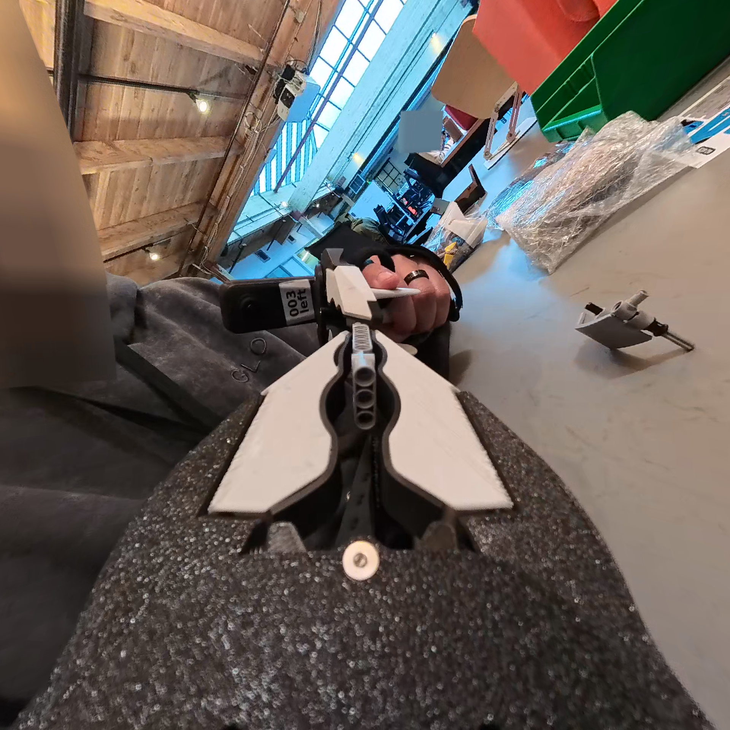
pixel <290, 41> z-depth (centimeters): 387
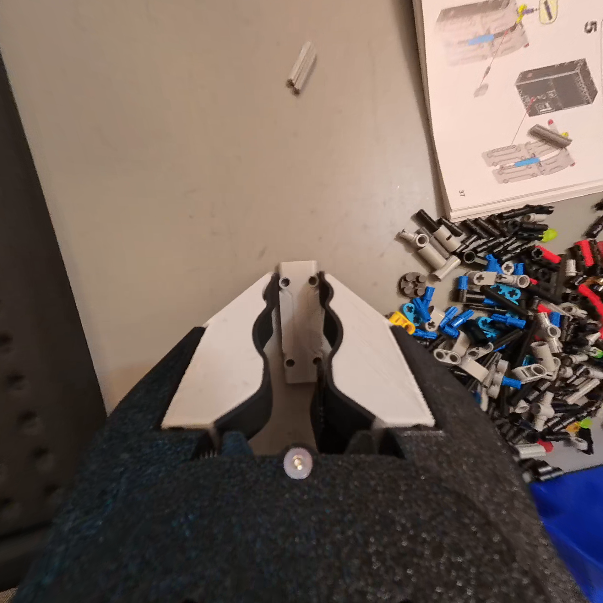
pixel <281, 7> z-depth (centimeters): 15
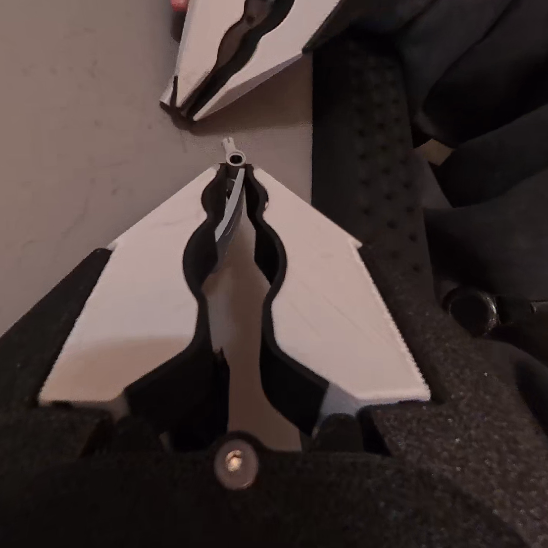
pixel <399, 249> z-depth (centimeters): 26
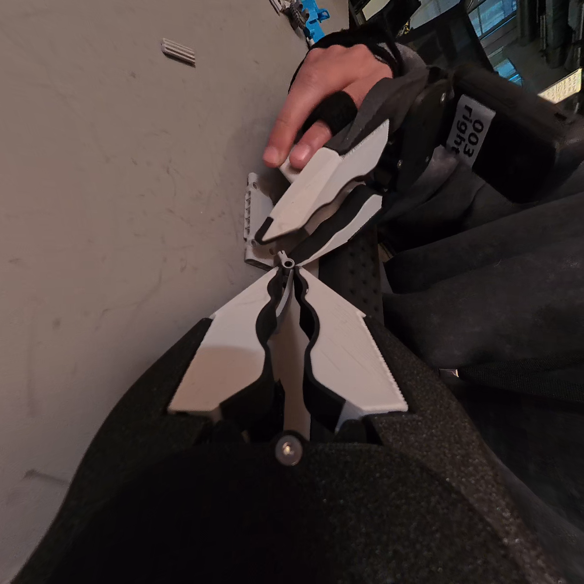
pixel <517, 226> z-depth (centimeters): 27
